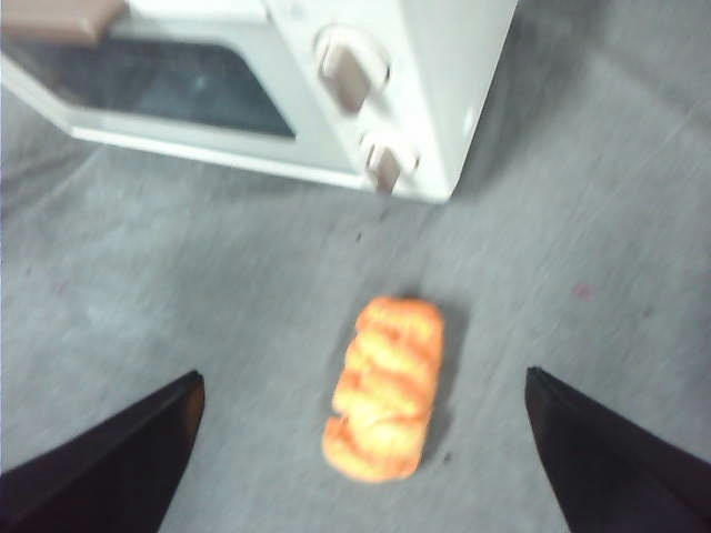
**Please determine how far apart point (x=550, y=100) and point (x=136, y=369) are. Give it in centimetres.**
Estimated: 37.3cm.

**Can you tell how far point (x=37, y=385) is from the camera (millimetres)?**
About 402mm from the camera.

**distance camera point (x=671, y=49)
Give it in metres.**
Somewhere near 0.365m.

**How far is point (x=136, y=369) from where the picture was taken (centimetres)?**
I'd say 38.3cm.

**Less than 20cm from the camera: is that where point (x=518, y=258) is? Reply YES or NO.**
NO

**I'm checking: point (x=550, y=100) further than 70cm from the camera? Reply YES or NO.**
NO

